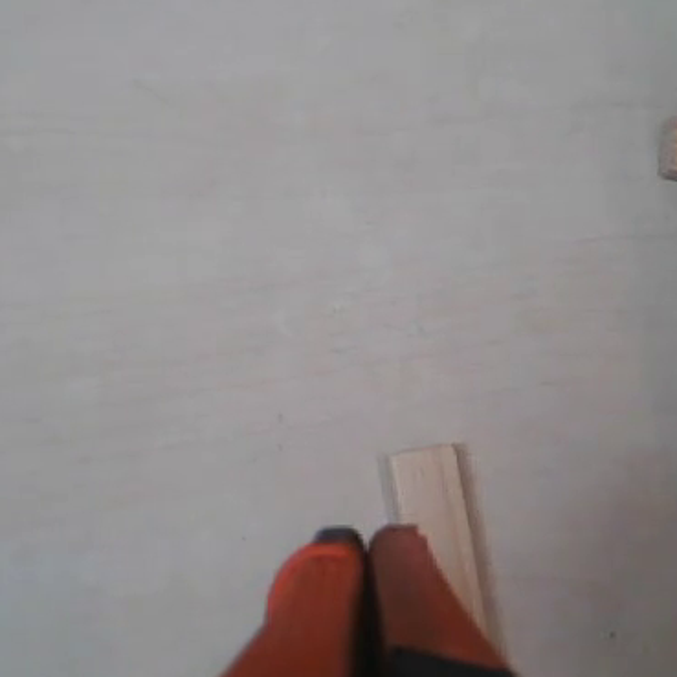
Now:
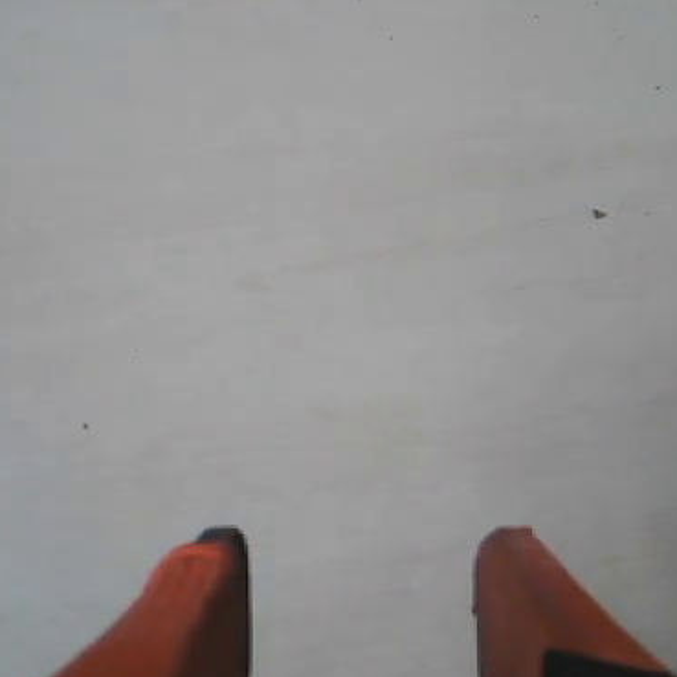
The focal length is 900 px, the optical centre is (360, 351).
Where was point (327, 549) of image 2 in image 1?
[160, 281]
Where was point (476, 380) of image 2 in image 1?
[365, 77]
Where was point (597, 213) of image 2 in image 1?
out of view
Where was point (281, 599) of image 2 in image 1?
[95, 342]
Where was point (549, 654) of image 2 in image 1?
on the gripper
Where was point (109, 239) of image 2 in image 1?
out of view
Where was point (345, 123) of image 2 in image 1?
out of view
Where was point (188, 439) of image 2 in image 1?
out of view
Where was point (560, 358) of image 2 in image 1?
[473, 57]
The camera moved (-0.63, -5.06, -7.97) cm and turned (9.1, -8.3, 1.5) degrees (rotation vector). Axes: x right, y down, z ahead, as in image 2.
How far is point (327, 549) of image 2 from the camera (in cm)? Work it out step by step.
Match in image 1: (160, 281)
Lens distortion: small
With the camera's turn undone = (160, 281) rotated by (-9.1, 8.3, -1.5) degrees = (294, 428)
Disparity in y = 428 - 549 = -121 px
Pixels from centre = 428 - 351 = 77 px
Depth = (focal length · move down - pixels from centre · move ahead) / disparity = (900 · (-5.06) - 77 · (-7.97)) / (-121) = (-4554 - (-613.69)) / (-121) = -3940.31 / (-121) = 32.6 cm
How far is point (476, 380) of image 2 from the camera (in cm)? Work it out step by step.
Match in image 1: (365, 77)
Lens distortion: small
With the camera's turn undone = (365, 77) rotated by (-9.1, 8.3, -1.5) degrees = (489, 224)
Disparity in y = 224 - 380 = -156 px
Pixels from centre = 224 - 351 = -127 px
Depth = (focal length · move down - pixels from centre · move ahead) / disparity = (900 · (-5.06) - (-127) · (-7.97)) / (-156) = (-4554 - 1012.19) / (-156) = -5566.19 / (-156) = 35.7 cm
